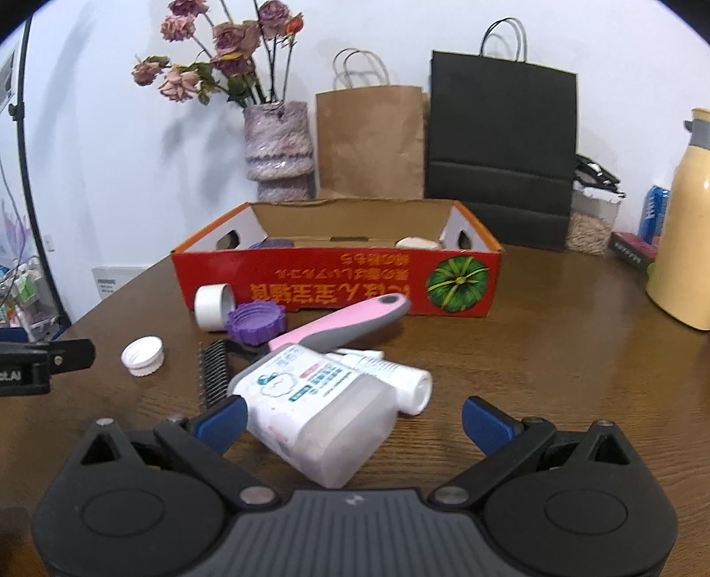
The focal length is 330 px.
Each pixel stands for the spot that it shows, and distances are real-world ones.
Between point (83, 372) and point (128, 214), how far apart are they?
2.637 ft

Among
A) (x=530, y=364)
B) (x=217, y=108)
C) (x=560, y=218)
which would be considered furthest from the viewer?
(x=217, y=108)

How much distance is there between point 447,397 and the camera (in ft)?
0.740

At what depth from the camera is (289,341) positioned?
0.219 metres

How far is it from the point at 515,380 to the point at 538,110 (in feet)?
1.455

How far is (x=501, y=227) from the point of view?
50.1 cm

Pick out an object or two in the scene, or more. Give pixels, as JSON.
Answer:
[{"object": "pale block", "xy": [419, 243]}]

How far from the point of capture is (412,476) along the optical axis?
0.567 ft

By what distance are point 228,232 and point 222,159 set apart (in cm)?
38.9

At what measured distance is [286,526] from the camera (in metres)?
0.047

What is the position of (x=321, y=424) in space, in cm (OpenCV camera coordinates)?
(-1.7, 5.0, 15.3)

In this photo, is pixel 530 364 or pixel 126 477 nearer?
pixel 126 477

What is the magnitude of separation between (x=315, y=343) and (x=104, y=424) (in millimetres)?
166

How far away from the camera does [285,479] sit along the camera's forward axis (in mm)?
172

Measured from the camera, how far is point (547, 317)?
0.312 metres

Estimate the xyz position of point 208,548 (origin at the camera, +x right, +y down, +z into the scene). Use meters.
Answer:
(-0.023, 0.036, 0.039)

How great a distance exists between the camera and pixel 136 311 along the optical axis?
34.4 cm

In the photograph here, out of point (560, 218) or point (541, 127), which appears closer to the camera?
point (541, 127)
